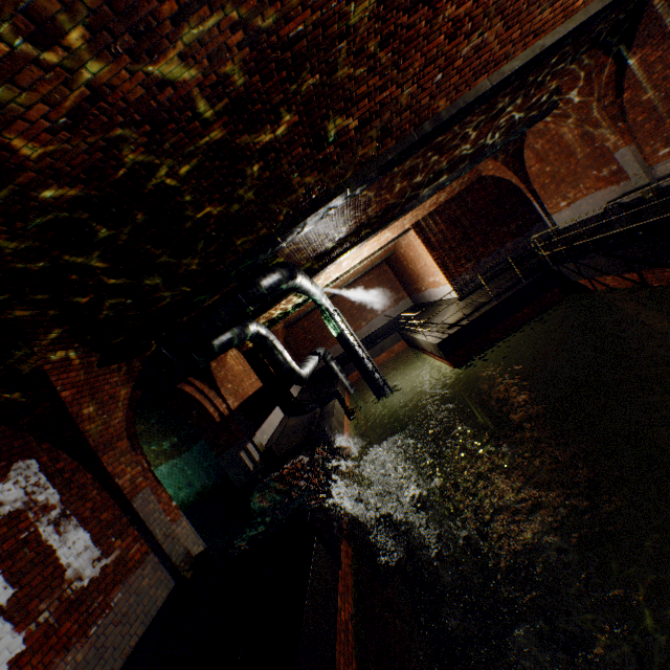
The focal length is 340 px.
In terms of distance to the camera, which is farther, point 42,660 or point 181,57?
point 42,660

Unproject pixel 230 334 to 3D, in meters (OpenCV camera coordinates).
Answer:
(-2.47, -0.01, 7.93)

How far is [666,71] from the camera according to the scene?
7918 mm

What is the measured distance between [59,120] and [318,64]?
7.08 feet

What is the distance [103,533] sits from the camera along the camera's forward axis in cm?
499

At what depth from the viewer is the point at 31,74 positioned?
1.71 metres

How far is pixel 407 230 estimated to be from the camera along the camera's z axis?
581 inches

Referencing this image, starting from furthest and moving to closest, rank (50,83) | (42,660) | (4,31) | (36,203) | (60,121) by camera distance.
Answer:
1. (42,660)
2. (36,203)
3. (60,121)
4. (50,83)
5. (4,31)

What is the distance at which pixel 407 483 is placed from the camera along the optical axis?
47.4 feet

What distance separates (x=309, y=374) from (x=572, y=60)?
10.8 metres

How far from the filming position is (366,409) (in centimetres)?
1992

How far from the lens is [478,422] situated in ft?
47.4

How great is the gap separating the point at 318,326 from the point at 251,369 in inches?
426

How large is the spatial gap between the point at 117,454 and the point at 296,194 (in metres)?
5.19

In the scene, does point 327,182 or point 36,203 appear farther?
point 327,182

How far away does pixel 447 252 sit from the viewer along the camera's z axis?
48.1ft

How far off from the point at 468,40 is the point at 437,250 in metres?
11.1

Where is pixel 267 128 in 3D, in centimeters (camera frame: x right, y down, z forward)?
(-68, -208, 337)

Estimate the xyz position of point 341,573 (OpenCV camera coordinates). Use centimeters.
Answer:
(12, 411, 578)

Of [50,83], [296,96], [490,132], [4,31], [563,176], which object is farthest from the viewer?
[563,176]

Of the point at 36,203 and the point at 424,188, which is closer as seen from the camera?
the point at 36,203

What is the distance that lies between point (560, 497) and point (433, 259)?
9729 mm

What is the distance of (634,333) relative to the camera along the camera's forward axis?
10641mm
